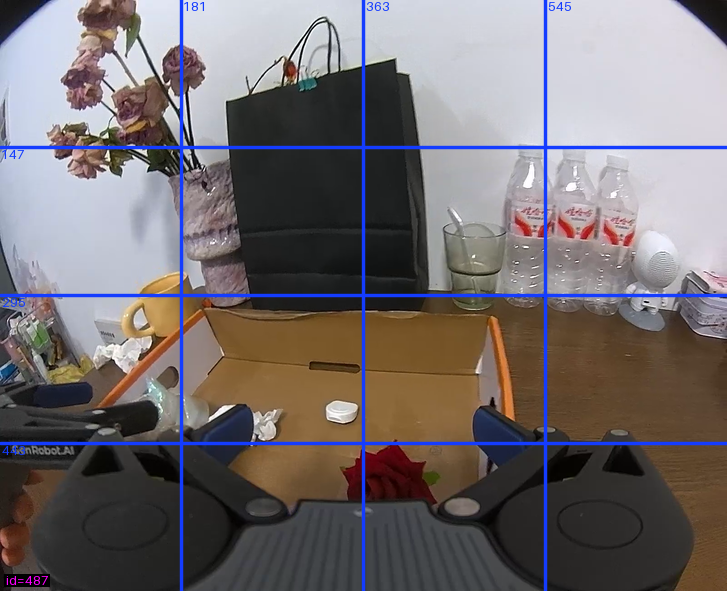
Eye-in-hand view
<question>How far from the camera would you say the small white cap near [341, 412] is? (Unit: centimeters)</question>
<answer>30 cm</answer>
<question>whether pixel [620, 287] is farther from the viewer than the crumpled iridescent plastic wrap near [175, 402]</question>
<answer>Yes</answer>
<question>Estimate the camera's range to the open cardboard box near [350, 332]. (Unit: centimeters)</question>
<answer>34 cm</answer>
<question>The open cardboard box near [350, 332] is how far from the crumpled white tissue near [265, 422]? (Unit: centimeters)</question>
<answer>12 cm</answer>
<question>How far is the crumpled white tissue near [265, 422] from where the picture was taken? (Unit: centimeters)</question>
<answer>29 cm</answer>
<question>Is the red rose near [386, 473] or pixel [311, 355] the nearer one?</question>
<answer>The red rose near [386, 473]</answer>
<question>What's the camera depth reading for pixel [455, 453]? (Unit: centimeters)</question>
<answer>26 cm</answer>
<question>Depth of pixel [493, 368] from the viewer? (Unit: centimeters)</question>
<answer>26 cm</answer>
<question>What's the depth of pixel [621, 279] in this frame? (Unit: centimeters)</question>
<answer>38 cm</answer>
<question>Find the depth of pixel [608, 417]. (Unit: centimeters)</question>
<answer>26 cm</answer>
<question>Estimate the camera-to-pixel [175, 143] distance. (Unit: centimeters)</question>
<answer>39 cm</answer>
